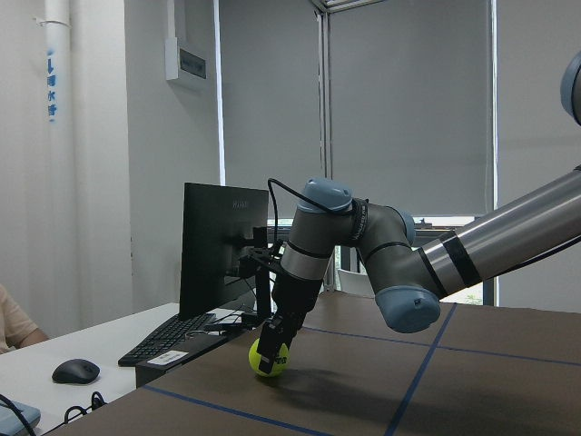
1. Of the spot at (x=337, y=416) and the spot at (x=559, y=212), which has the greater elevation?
spot at (x=559, y=212)
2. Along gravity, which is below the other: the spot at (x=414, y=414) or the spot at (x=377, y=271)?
spot at (x=414, y=414)
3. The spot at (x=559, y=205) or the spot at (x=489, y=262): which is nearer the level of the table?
spot at (x=489, y=262)
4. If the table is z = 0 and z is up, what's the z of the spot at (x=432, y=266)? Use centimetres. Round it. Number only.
21
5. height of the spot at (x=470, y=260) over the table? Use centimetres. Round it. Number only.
22
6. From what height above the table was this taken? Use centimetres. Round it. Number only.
30
